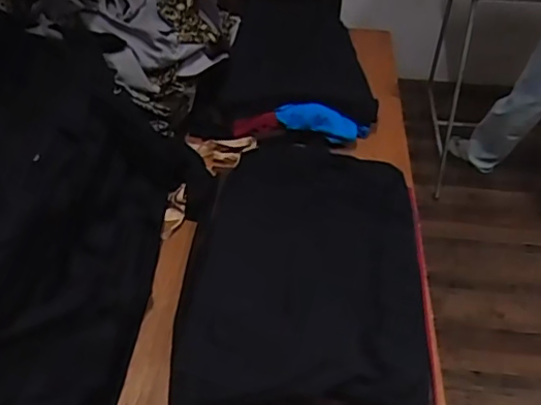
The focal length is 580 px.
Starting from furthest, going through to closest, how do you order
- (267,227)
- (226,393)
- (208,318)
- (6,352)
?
(267,227) → (208,318) → (226,393) → (6,352)

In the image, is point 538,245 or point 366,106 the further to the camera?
point 538,245

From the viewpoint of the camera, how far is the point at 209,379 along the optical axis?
2.329 ft

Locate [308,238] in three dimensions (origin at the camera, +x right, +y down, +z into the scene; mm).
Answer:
(62, 59, 957)

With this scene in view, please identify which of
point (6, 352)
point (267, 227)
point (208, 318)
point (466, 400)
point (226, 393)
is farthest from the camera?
point (466, 400)

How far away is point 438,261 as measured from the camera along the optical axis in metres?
2.027

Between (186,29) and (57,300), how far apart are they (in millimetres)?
710

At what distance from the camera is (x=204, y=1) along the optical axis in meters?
1.269

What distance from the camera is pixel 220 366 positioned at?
72.5 centimetres

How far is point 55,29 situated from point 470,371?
146.3cm

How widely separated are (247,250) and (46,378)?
0.376 m

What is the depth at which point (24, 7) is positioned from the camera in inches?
48.16

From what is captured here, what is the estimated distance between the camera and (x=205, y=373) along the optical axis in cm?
71.6

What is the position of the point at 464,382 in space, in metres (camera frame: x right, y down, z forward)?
(0.578, 0.538, 1.708)

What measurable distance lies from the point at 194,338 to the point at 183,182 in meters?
0.379

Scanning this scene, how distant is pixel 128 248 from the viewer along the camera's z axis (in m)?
0.923

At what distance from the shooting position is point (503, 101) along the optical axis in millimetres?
2174

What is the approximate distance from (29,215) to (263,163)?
1.534 feet

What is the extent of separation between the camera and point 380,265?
927 millimetres

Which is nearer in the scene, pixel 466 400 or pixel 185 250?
pixel 185 250

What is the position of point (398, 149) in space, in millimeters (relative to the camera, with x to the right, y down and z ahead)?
(273, -113, 1246)

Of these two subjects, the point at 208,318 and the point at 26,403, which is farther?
the point at 208,318

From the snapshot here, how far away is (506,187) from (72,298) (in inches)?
82.84
